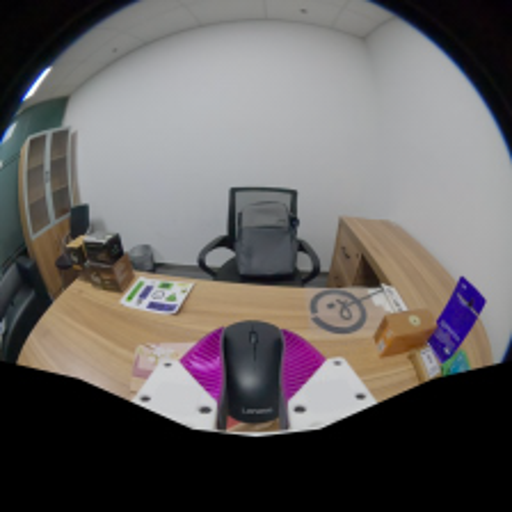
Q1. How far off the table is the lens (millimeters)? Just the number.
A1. 356

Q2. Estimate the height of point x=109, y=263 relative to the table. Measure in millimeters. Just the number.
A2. 109

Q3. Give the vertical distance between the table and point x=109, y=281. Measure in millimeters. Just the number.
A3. 47

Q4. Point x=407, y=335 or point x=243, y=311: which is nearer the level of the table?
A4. point x=243, y=311

